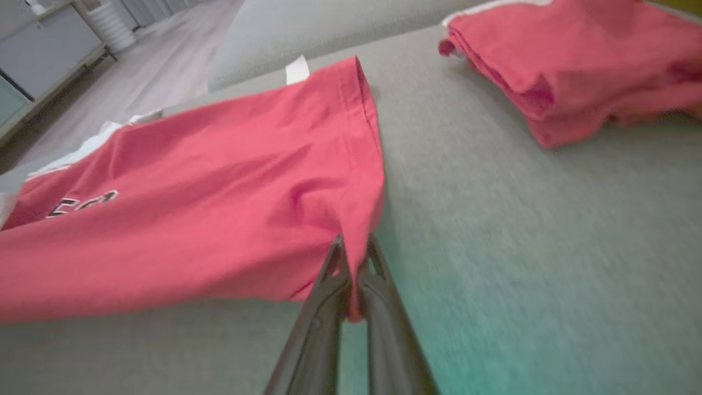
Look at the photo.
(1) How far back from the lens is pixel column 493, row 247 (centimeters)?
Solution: 13.1 cm
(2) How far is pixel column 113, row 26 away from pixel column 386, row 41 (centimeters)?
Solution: 331.0 cm
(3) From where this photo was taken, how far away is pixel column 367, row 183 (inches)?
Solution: 6.0 in
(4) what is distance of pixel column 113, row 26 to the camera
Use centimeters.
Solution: 228.1 cm
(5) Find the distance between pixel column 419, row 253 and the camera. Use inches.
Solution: 5.4 in
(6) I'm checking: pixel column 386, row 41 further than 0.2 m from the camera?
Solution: yes
